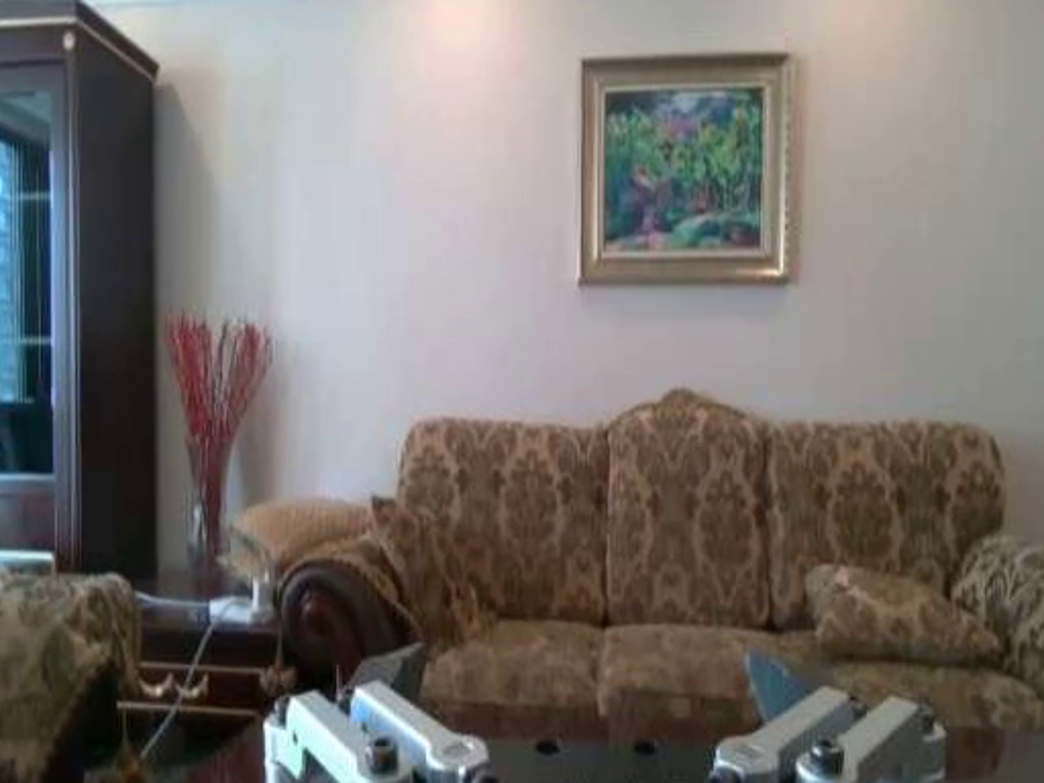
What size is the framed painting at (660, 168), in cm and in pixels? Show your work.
Physical size ≈ 76.3 cm
Edges: (584, 168), (790, 168)
Apparent size = 790 − 584 = 206 px
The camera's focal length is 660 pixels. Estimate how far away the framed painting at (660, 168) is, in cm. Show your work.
Distance = focal length × physical size ÷ apparent size = 660 × 76.3 ÷ 206 = 244.5 cm
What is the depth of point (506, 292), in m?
2.583
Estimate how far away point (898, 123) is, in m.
2.408
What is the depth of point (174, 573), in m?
2.432
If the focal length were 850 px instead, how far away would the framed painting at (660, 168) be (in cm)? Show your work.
Distance = focal length × physical size ÷ apparent size = 850 × 76.3 ÷ 206 = 314.8 cm
